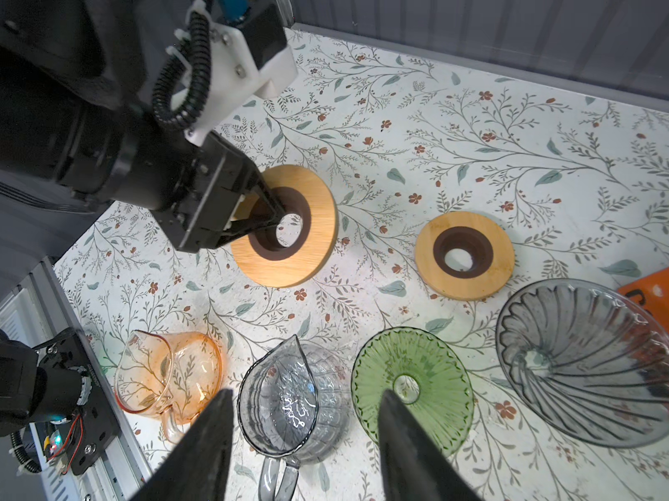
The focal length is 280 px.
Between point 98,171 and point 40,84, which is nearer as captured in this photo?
point 40,84

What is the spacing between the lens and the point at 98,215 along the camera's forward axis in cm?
55.9

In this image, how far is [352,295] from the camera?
1.203 feet

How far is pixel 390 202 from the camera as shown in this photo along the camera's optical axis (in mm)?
407

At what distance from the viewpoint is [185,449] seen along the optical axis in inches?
2.51

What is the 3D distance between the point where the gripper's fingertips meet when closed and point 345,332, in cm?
26.0

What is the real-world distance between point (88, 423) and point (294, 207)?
41.6cm

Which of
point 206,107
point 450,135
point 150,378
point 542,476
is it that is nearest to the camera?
point 206,107

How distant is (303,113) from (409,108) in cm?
18.8

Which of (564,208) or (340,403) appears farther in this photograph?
(564,208)

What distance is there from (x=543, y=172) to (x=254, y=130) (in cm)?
46.2

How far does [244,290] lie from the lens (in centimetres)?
40.0

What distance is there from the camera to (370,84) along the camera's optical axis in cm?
50.9

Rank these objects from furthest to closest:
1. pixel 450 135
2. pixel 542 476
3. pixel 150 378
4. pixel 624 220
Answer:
1. pixel 450 135
2. pixel 150 378
3. pixel 624 220
4. pixel 542 476

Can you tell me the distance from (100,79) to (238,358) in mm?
328

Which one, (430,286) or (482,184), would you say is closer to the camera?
(430,286)

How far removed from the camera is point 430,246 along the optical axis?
1.127ft

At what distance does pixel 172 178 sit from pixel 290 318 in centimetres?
25.0

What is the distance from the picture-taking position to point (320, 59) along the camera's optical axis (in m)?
0.57

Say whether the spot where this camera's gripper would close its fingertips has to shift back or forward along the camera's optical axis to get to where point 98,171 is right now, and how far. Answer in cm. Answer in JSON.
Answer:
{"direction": "forward", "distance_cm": 3.3}

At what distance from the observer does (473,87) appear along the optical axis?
0.46m

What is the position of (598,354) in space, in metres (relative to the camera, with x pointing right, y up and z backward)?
(0.221, -0.082, -0.265)

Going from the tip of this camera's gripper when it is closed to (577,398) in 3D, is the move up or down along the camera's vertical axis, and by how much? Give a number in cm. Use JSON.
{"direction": "down", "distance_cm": 6.4}

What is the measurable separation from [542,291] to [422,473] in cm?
25.0

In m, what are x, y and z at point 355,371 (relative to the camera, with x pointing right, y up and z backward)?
(0.017, -0.101, -0.258)

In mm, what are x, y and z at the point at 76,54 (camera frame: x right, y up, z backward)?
(-94, 67, -91)

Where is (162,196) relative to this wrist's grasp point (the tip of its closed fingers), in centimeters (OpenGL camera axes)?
(-9.3, 7.9, -6.5)
